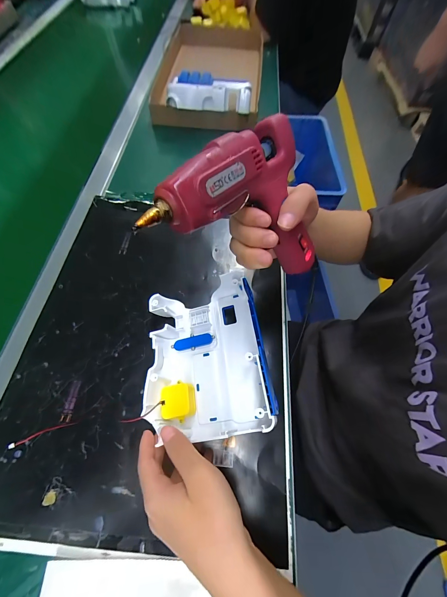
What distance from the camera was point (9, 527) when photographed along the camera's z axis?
24.8 cm

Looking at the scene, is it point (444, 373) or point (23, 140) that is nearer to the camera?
point (444, 373)

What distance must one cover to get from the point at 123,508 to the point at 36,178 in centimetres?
120.6

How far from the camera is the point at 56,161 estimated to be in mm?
1042

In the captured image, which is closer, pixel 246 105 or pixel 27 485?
pixel 27 485

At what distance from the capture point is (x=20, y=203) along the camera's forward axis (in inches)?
38.01

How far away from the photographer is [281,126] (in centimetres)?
20.4

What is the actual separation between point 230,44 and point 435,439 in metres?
1.136

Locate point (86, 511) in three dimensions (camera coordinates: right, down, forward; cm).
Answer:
(-14.3, 22.2, 25.4)

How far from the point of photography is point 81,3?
97.7 cm

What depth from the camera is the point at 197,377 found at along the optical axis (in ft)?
1.010

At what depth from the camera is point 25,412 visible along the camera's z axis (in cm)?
29.8

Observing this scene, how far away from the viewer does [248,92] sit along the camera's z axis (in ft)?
1.662

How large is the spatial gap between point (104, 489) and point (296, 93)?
131.9 centimetres

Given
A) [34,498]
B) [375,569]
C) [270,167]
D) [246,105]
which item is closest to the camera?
[270,167]

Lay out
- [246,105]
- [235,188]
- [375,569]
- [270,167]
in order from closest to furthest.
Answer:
1. [235,188]
2. [270,167]
3. [375,569]
4. [246,105]

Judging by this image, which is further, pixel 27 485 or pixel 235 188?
pixel 27 485

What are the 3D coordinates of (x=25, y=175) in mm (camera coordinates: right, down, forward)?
(-770, -475, 942)

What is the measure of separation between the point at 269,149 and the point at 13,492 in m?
0.435

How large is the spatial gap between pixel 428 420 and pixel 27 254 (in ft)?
4.496

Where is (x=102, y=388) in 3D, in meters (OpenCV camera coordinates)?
(-0.156, 0.116, 0.314)

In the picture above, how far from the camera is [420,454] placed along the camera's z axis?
205 mm

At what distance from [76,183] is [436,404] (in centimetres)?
142.8
